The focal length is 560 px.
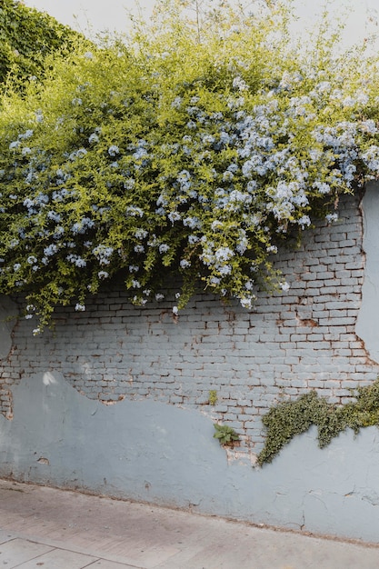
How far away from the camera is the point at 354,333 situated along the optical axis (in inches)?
193

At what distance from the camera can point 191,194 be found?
5000 mm

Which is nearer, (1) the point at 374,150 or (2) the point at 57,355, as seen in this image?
(1) the point at 374,150

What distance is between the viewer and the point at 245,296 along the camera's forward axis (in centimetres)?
533

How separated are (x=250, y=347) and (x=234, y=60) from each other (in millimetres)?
2743

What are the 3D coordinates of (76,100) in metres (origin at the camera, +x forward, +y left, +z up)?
(5.66, 1.14, 1.85)

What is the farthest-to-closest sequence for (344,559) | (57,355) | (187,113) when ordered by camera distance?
(57,355) → (187,113) → (344,559)

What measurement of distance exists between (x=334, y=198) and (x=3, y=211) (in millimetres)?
3440

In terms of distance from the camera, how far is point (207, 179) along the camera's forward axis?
4906 millimetres

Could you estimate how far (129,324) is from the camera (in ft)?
20.7

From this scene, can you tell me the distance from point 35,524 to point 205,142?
4.09 meters

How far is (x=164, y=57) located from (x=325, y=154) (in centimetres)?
199

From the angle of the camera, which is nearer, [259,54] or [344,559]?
[344,559]

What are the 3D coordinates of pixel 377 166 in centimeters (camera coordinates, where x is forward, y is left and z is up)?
(457, -153, 96)

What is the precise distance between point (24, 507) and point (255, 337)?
3.19m

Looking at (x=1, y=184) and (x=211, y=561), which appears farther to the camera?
(x=1, y=184)

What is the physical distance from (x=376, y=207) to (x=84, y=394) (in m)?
3.86

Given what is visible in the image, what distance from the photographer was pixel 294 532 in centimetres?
503

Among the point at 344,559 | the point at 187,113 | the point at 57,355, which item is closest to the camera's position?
the point at 344,559

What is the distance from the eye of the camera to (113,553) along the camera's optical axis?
4.86 m

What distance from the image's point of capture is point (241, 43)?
5.47m

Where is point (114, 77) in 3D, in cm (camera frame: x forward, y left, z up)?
(568, 75, 209)

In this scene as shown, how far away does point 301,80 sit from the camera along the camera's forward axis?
5.19m
